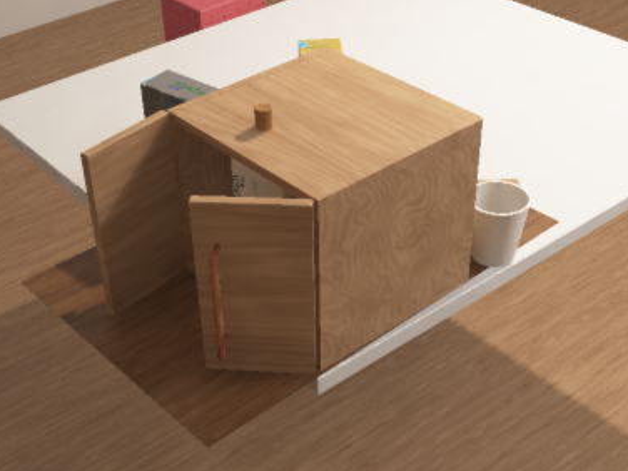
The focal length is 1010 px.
Prompt: Depth check: is the spot at pixel (306, 336) in front of the spot at pixel (283, 47) from the camera's point of view?
Response: yes

Prompt: Depth check: is the spot at pixel (217, 336) in front of the spot at pixel (436, 431) from the camera's point of view?
Response: yes

Prompt: I'd like the distance from the camera to the cup at (498, 229).
Response: approx. 1.42 m

Prompt: How far does the camera sit from the spot at pixel (431, 249)?
Response: approx. 1.34 m

Prompt: Any idea how far the spot at pixel (436, 431) is from the cup at (498, 229)?
Response: approx. 1.13 m

Prompt: dist the spot at pixel (268, 149) to the spot at pixel (217, 336)?
Response: approx. 0.24 m

